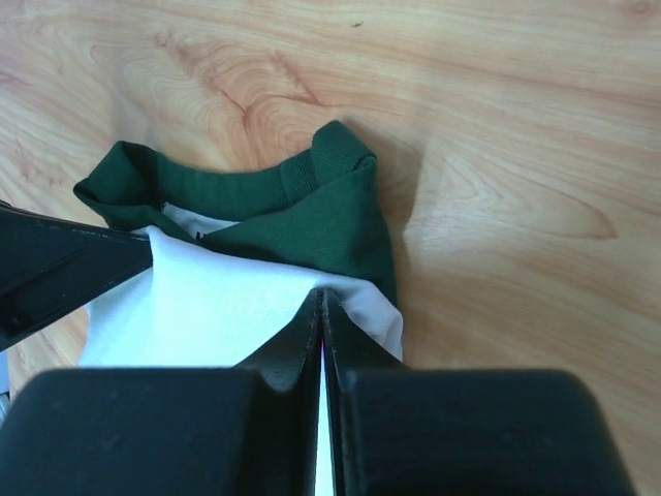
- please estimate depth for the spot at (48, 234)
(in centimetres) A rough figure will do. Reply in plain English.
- In camera coordinates, the spot at (48, 234) has a depth of 20 centimetres.
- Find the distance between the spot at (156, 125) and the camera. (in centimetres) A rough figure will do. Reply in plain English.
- Along the camera's viewing axis, the spot at (156, 125) is 23 centimetres out.
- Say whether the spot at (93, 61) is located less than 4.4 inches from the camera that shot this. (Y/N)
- N
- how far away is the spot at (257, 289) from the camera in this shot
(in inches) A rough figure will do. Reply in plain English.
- From where the picture was taken, the spot at (257, 289) is about 7 inches away.
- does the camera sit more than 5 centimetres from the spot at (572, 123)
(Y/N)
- Y
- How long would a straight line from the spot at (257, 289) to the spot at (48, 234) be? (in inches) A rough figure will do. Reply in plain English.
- The distance of the spot at (257, 289) from the spot at (48, 234) is about 5 inches.
